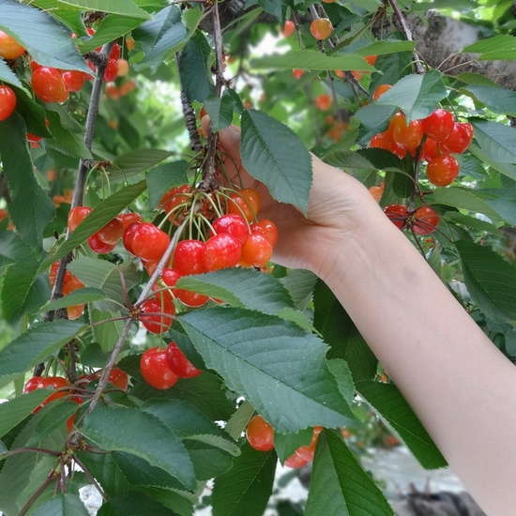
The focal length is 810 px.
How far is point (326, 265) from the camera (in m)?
0.67
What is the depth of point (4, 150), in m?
0.58
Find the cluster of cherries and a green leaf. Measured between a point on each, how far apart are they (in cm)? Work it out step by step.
Cluster of cherries: at (431, 139), depth ≈ 68.0 cm
Green leaf: at (270, 366), depth ≈ 45.6 cm
Difference across the image ≈ 21.1 cm
Depth difference = 68.0 − 45.6 = 22.4 cm
Straight-line distance = √(difference across the image² + depth difference²) = √(21.1² + 22.4²) = 30.8 cm
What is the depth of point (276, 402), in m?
0.45
